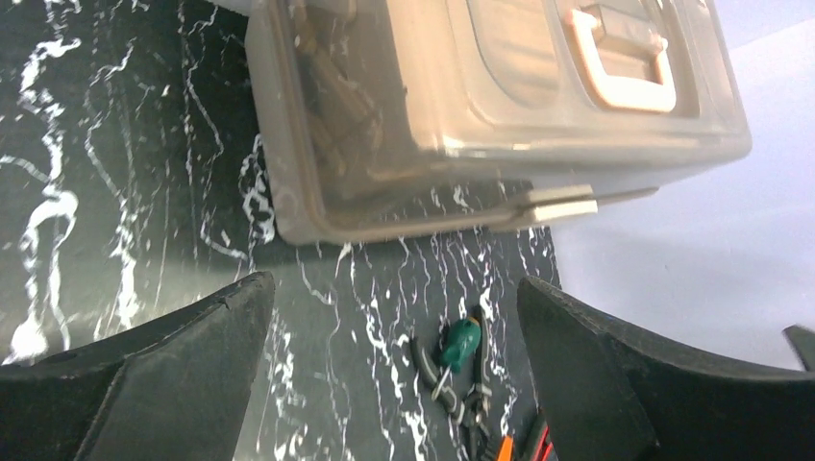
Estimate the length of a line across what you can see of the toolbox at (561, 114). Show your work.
True size ≈ 42.0 cm
Endpoints: (259, 122), (743, 110)
Size in pixels = √((743 - 259)² + (122 - 110)²) = 484 px
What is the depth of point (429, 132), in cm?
18.7
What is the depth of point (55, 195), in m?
0.238
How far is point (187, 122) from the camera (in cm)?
30.4
